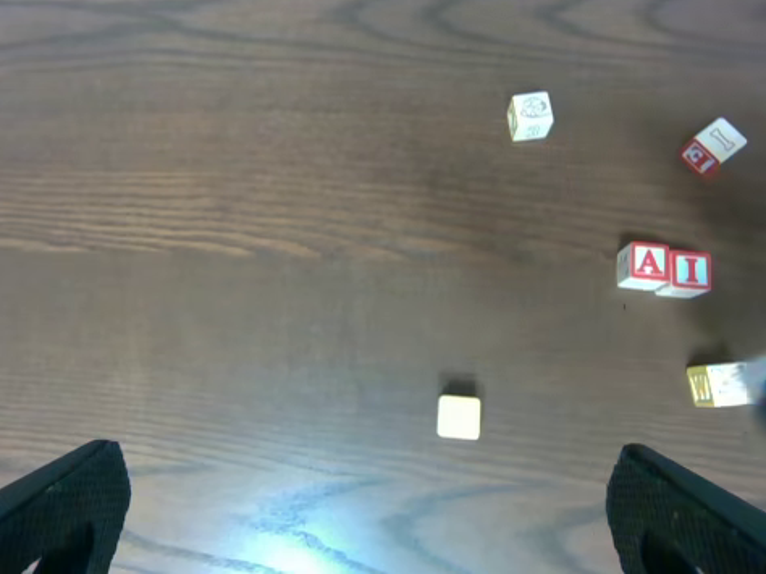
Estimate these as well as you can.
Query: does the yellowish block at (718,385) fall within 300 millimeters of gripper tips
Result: No
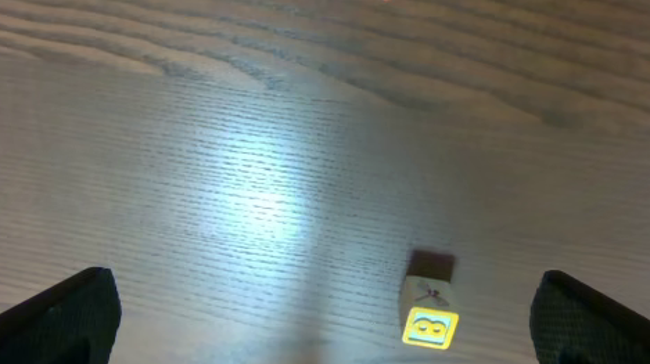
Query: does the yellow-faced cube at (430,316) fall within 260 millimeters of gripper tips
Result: Yes
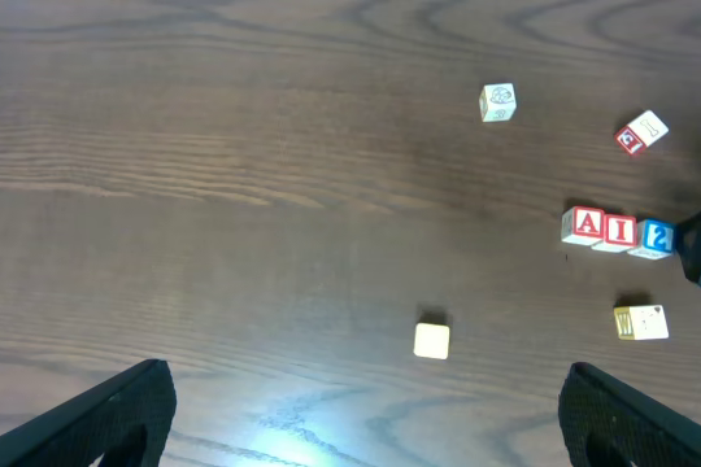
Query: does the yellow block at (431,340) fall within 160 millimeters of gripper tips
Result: No
